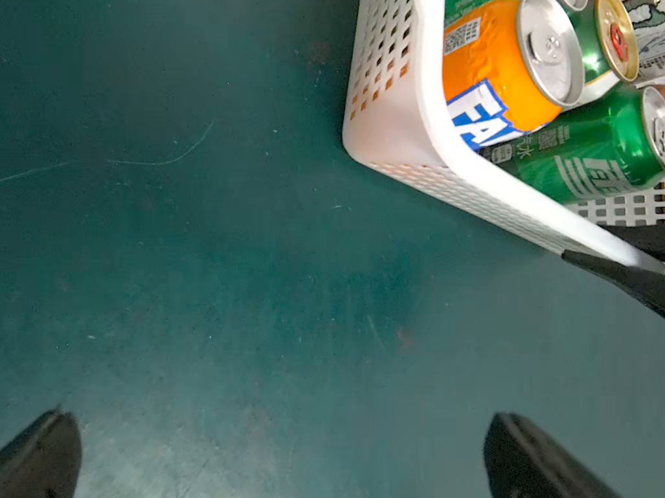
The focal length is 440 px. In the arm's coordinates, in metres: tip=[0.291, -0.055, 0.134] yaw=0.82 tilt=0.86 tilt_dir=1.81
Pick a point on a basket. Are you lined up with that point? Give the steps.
Basket: pixel (427, 19)
Spot straight below the gripper: (136, 366)
Error right in the image ~ 0.093 m
Error up in the image ~ 0.143 m
Image right, in the arm's axes = (cos(yaw), sin(yaw)) = (cos(0.82), sin(0.82)) = (0.682, 0.731)
Image up, in the arm's axes = (-sin(yaw), cos(yaw)) = (-0.731, 0.682)
Move = error right * image right + error up * image up = 0.093 * (0.682, 0.731) + 0.143 * (-0.731, 0.682) = (-0.041, 0.166) m
New position = tip + move = (0.291, -0.055) + (-0.041, 0.166) = (0.250, 0.111) m
Length of the move = sqrt((-0.041)**2 + 0.166**2) = 0.171 m
Lined up (within 0.02 m)? 0.171 >= 0.02, so no
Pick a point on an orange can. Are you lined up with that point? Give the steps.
Orange can: pixel (502, 74)
Spot straight below the gripper: (136, 366)
Error right in the image ~ 0.137 m
Error up in the image ~ 0.127 m
Image right, in the arm's axes = (cos(yaw), sin(yaw)) = (cos(0.82), sin(0.82)) = (0.682, 0.731)
Image up, in the arm's axes = (-sin(yaw), cos(yaw)) = (-0.731, 0.682)
Move = error right * image right + error up * image up = 0.137 * (0.682, 0.731) + 0.127 * (-0.731, 0.682) = (0.001, 0.187) m
New position = tip + move = (0.291, -0.055) + (0.001, 0.187) = (0.292, 0.132) m
Length of the move = sqrt(0.001**2 + 0.187**2) = 0.187 m
Lined up (within 0.02 m)? 0.187 >= 0.02, so no
